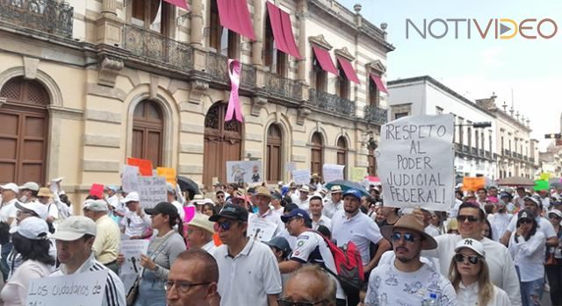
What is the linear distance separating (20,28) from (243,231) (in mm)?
10774

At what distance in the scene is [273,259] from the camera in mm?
3730

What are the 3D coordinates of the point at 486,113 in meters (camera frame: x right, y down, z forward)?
(25.01, -4.82, 56.84)

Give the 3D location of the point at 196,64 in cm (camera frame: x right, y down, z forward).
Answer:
(-296, -310, 1630)

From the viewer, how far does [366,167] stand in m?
27.4

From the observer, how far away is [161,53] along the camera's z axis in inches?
607

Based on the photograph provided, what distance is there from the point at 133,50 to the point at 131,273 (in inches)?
435

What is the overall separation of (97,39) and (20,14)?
213 centimetres

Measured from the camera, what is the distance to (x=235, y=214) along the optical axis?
3.75 meters

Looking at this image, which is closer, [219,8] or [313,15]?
[219,8]

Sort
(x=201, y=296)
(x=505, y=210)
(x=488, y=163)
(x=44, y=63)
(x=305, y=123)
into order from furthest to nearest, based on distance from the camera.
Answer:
1. (x=488, y=163)
2. (x=305, y=123)
3. (x=44, y=63)
4. (x=505, y=210)
5. (x=201, y=296)

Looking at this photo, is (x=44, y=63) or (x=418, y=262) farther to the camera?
(x=44, y=63)

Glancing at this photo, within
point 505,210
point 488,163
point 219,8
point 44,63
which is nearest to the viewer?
point 505,210

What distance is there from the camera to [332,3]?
80.8 feet

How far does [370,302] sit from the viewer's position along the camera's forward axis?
10.9 feet

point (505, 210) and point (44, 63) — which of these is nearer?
point (505, 210)

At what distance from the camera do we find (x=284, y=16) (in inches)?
817

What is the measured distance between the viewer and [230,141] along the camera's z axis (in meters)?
18.5

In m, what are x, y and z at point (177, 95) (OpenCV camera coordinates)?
(-3.53, -1.98, 15.94)

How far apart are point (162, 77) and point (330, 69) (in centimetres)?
1010

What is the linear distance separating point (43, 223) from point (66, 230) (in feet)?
3.27

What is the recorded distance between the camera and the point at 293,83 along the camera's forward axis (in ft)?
70.3

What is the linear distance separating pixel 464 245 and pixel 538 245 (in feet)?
12.0
